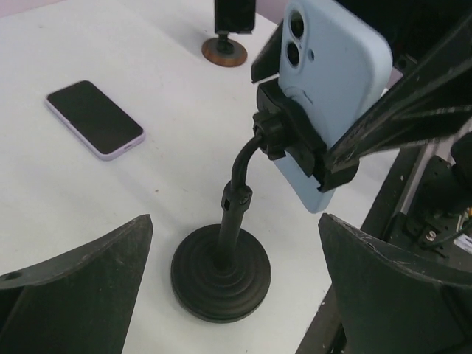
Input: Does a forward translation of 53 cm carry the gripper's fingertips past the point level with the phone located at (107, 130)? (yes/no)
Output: Yes
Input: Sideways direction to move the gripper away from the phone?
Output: Right
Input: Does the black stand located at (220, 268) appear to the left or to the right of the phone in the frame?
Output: Right
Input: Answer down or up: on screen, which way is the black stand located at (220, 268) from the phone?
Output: Down
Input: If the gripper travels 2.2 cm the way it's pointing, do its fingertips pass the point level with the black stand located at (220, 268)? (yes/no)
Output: No
